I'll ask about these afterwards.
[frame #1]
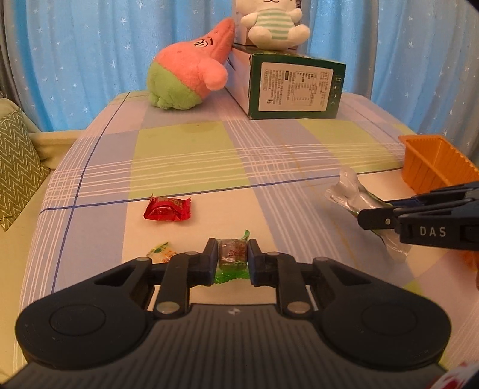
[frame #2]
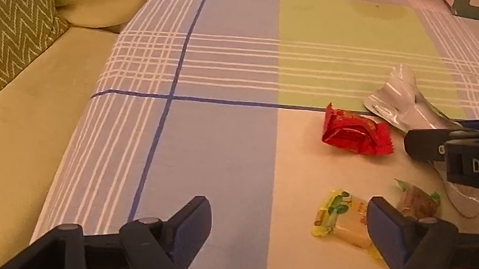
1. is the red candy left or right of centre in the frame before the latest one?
left
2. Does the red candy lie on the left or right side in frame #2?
right
